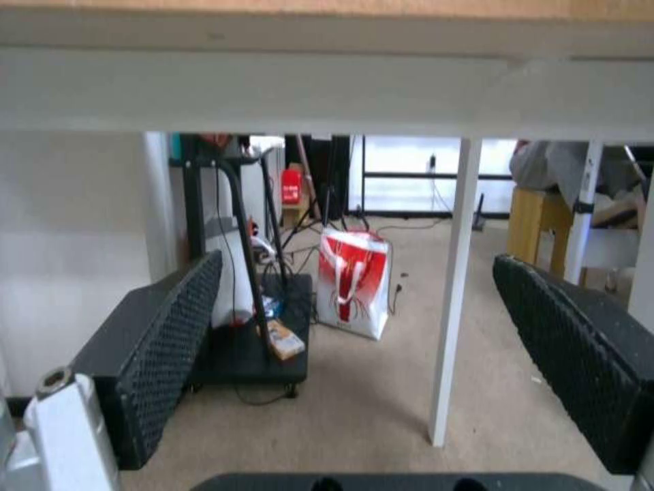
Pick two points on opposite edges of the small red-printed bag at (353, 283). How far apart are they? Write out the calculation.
Real size ≈ 30.8 cm
Edges: (316, 281), (388, 286)
Apparent size = √((388 - 316)² + (286 - 281)²) = 72 px
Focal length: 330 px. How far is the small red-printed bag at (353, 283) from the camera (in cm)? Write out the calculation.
Depth = focal length · real size / apparent size = 330 · 30.8 / 72 = 141.2 cm
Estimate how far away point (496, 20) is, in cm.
16.2
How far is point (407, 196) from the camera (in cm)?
302.7
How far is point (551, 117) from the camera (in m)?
0.262
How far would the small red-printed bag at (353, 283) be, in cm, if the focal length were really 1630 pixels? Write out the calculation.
Depth = focal length · real size / apparent size = 1630 · 30.8 / 72 = 697.3 cm
